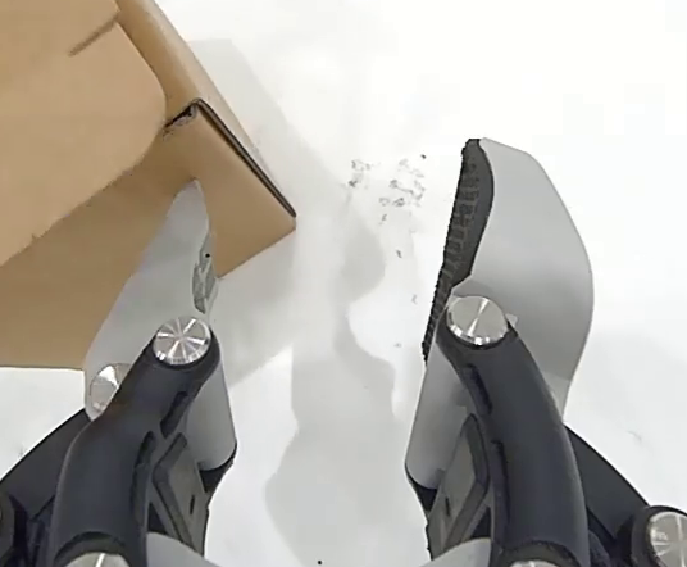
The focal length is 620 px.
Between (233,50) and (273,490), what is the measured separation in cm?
13.6

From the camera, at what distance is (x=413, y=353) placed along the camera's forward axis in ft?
0.574

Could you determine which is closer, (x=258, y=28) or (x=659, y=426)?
(x=659, y=426)

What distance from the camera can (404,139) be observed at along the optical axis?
18.3 cm

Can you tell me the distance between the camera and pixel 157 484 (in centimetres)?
7.8

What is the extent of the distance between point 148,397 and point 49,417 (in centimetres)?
12.8

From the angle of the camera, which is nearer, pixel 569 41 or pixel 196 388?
pixel 196 388

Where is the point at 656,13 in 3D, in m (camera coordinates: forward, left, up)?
(0.174, -0.094, 0.081)

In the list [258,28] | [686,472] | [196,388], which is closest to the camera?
[196,388]

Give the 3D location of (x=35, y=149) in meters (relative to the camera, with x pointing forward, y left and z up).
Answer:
(0.096, 0.051, 0.022)

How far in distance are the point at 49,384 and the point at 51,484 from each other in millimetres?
123

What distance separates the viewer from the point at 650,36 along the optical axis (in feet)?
0.571

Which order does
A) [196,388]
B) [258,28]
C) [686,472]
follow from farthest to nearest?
[258,28]
[686,472]
[196,388]

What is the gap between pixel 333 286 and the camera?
18.1 centimetres

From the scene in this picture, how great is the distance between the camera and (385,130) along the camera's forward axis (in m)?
0.185

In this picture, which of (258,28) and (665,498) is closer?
(665,498)

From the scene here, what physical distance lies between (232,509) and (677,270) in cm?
13.6

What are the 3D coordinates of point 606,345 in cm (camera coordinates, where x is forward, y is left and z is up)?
(16.6, -6.7, -1.6)

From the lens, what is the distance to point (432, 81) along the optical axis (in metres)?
0.184

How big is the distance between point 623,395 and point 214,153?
120mm

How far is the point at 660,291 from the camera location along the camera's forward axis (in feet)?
0.542

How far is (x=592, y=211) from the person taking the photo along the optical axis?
0.171m
